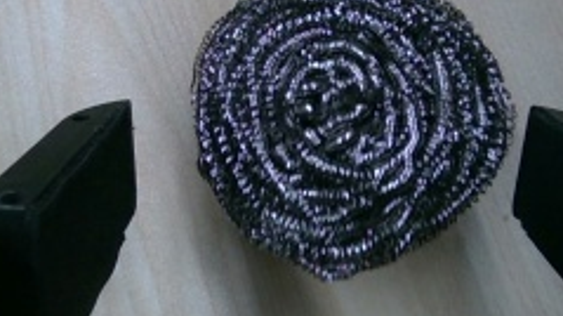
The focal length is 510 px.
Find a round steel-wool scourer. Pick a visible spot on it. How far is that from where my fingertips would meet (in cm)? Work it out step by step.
Where the fingertips would meet: at (315, 121), depth: about 11.2 cm
Round steel-wool scourer: at (354, 102), depth: about 8.7 cm
Forward = object depth - fingertip depth = 8.7 - 11.2 = -2.5 cm
Right of the fingertips: about 0.5 cm
Down from the fingertips: about -0.5 cm
Distance = sqrt(forward^2 + right^2 + down^2) = sqrt((-2.5)^2 + 0.5^2 + (-0.5)^2) = 2.6 cm
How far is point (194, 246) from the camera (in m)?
0.12
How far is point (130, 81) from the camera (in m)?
0.13
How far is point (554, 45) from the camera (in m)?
0.13
